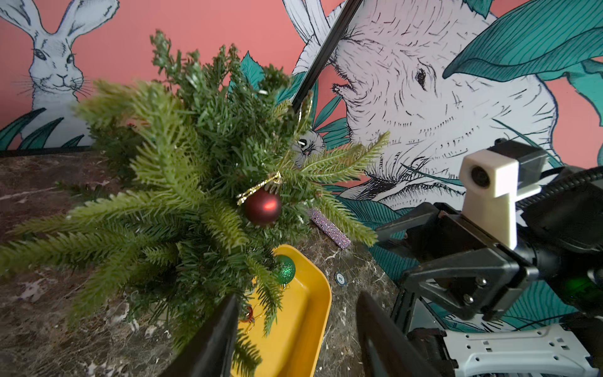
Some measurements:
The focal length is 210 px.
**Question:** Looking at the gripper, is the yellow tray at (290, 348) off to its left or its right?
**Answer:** left

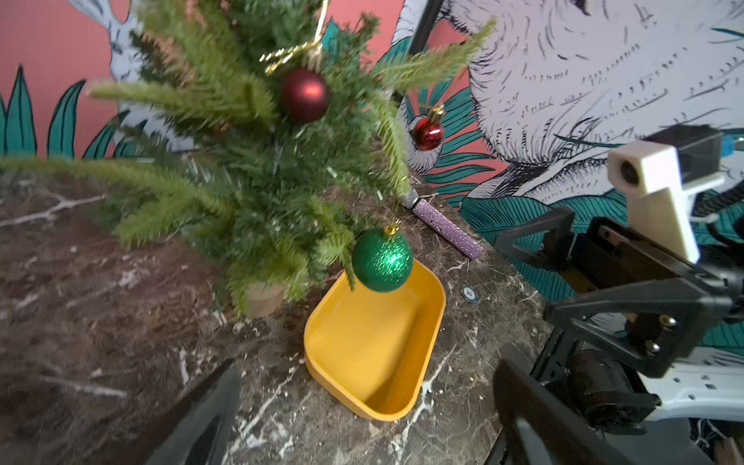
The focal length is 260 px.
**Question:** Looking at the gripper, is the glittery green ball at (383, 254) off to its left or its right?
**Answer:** right

